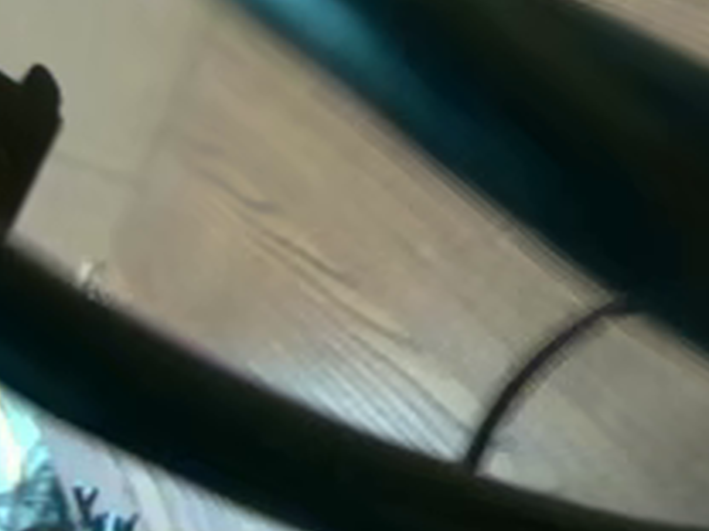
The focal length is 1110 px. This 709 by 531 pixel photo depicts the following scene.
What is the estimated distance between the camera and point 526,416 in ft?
1.54

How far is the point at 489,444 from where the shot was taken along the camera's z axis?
0.48 meters

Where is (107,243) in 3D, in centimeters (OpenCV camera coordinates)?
(-18.6, -1.9, 89.1)

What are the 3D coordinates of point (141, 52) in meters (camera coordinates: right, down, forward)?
(-0.155, -0.159, 0.841)

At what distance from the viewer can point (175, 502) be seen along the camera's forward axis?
2.287 feet

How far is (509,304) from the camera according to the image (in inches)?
19.46

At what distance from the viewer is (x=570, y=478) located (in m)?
0.44

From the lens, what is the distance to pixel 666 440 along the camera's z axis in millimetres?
406

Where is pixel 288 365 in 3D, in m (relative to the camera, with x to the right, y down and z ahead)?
(-0.034, 0.055, 0.633)

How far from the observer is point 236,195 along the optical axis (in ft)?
2.41

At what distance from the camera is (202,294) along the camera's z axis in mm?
739

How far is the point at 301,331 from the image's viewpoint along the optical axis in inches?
24.82
